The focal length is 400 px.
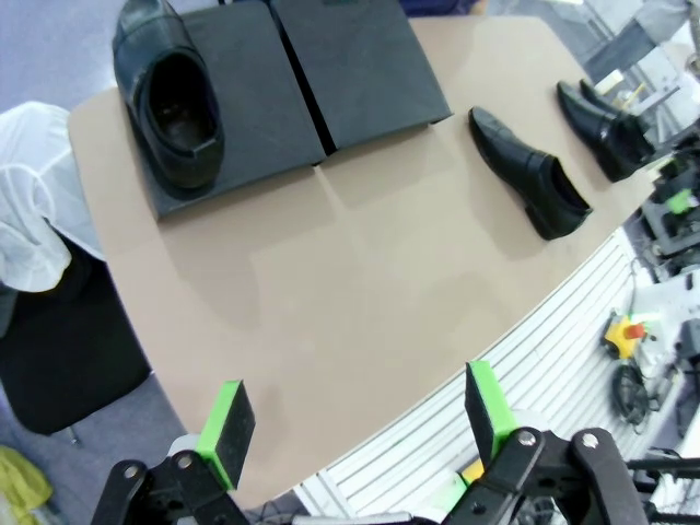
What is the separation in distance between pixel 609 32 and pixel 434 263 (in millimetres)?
4525

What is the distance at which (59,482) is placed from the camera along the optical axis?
3.149 ft

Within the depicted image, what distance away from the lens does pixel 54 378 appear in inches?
28.75

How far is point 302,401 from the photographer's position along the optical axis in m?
0.46

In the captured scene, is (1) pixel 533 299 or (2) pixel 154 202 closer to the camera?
(2) pixel 154 202

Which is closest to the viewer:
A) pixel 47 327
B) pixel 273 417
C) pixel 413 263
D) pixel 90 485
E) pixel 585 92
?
pixel 273 417

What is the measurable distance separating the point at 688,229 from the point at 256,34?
9.717ft

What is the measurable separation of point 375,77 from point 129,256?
0.41 metres

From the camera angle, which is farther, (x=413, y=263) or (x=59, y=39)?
(x=59, y=39)

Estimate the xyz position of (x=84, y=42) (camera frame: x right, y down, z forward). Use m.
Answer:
(-1.281, -1.092, 1.372)

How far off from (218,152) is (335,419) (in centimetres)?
33.2

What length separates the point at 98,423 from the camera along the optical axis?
1.08 meters

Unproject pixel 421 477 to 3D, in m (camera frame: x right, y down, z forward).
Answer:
(0.121, 0.355, 0.606)

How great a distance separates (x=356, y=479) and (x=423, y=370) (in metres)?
0.23

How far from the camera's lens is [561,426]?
71.8 centimetres

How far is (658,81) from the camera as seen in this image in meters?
2.95

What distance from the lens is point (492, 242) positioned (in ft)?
1.98

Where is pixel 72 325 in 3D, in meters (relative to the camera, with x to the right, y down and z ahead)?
(-0.667, 0.135, 0.782)

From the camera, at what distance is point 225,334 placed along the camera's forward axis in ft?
1.47

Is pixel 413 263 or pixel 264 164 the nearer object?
pixel 264 164

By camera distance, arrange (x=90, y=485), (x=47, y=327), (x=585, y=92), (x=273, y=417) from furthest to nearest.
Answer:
(x=90, y=485) → (x=585, y=92) → (x=47, y=327) → (x=273, y=417)

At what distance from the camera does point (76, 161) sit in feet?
1.43

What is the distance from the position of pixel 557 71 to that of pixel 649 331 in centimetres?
70.8
